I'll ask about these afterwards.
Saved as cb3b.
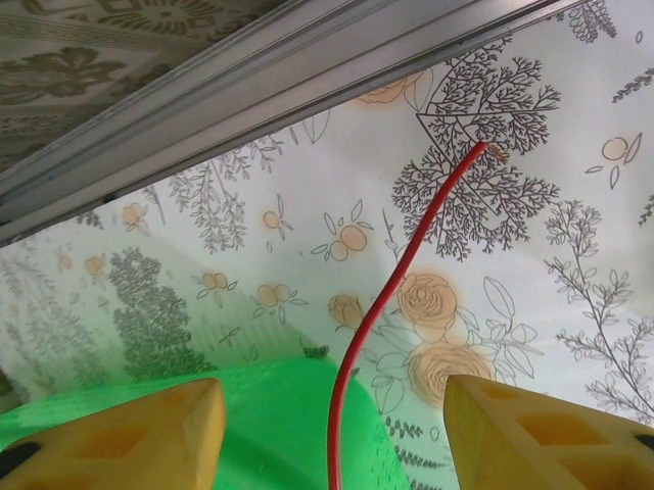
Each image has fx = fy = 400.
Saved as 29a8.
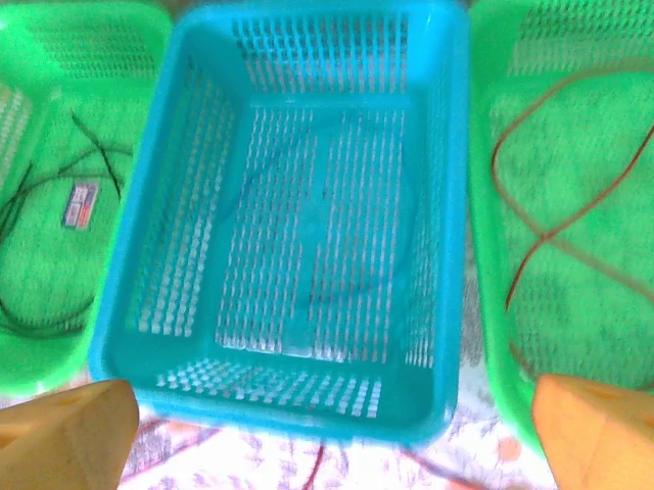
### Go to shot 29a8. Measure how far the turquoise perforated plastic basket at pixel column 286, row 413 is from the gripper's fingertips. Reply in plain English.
That's about 18.7 cm.

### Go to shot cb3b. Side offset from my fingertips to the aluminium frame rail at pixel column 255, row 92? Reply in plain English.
Roughly 3.5 cm to the left.

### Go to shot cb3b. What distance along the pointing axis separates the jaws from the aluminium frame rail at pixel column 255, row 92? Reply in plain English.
About 12.9 cm.

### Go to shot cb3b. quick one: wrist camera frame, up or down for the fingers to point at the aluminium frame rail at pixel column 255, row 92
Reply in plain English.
Head up to aim at the aluminium frame rail at pixel column 255, row 92.

